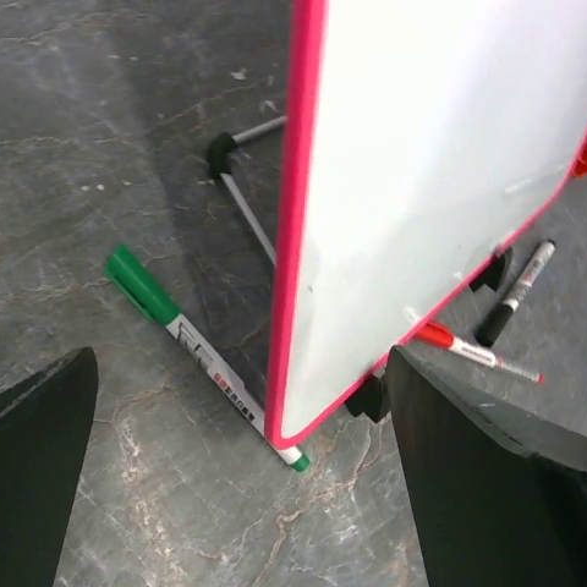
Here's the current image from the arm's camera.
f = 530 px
The TCP must translate sideways to align with the whiteboard at (432, 147), by 0.07 m to the right.
The estimated depth of the whiteboard at (432, 147) from the camera is 0.20 m.
